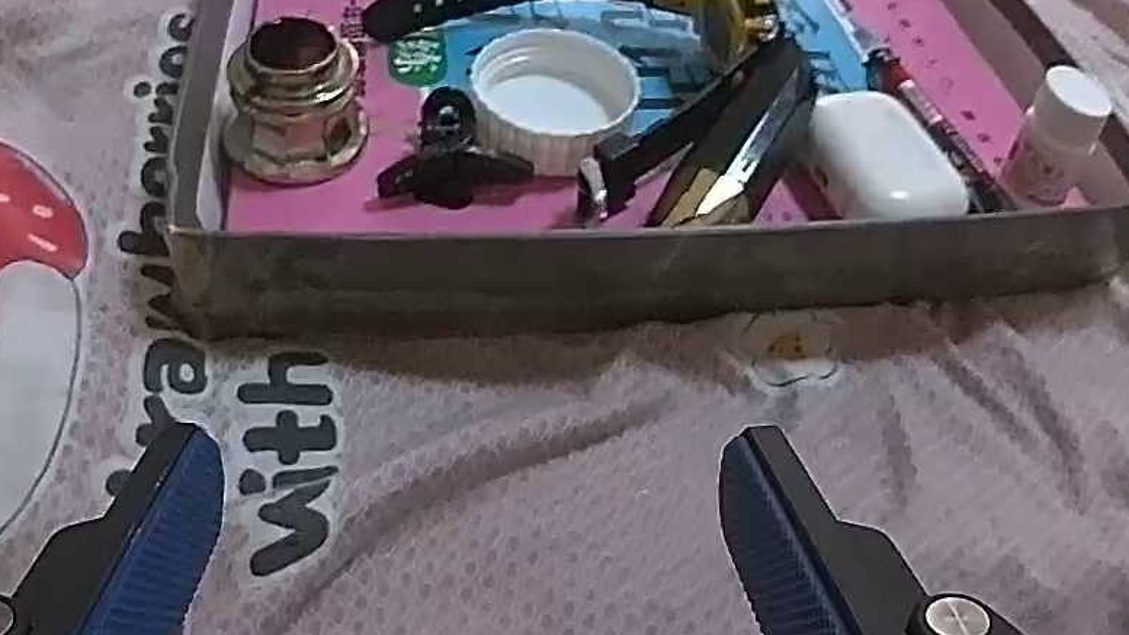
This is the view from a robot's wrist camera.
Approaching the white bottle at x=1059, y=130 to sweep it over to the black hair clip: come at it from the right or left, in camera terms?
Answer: Right
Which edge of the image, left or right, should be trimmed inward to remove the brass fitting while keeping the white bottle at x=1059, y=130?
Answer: Left
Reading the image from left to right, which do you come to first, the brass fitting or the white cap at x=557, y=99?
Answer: The brass fitting
